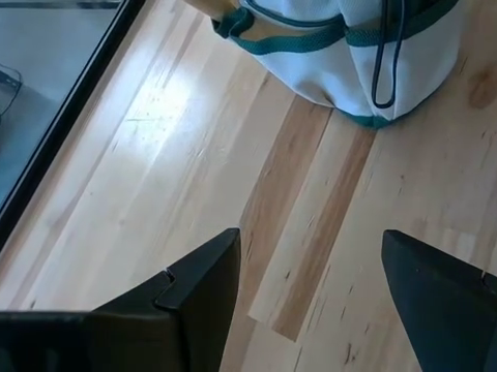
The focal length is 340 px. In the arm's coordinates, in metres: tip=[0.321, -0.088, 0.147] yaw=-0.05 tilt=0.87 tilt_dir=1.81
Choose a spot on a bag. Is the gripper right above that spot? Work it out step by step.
Bag: pixel (362, 53)
Spot straight below the gripper: (362, 307)
Error right in the image ≈ 0.027 m
Error up in the image ≈ 0.121 m
Image right, in the arm's axes = (cos(yaw), sin(yaw)) = (cos(-0.05), sin(-0.05)) = (0.999, -0.050)
Image up, in the arm's axes = (-sin(yaw), cos(yaw)) = (0.050, 0.999)
Move = error right · image right + error up · image up = 0.027 · (0.999, -0.050) + 0.121 · (0.050, 0.999) = (0.033, 0.120) m
Target = tip + move = (0.321, -0.088) + (0.033, 0.120) = (0.354, 0.032) m
Length of the move = √(0.033² + 0.120²) = 0.124 m
Lined up (within 0.02 m)? 0.124 ≥ 0.02, so no
